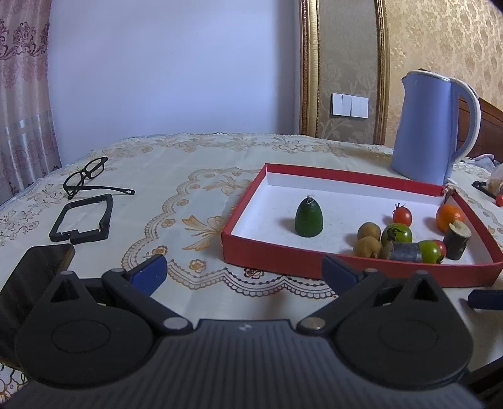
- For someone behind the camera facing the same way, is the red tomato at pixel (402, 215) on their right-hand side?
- yes
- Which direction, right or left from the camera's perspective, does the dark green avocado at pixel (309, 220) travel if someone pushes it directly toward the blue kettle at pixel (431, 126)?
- right
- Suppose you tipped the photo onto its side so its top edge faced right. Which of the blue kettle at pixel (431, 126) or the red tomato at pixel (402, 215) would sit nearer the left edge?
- the red tomato
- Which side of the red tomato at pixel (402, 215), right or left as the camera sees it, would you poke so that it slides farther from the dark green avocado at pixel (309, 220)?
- left
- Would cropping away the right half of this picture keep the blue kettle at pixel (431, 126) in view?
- no
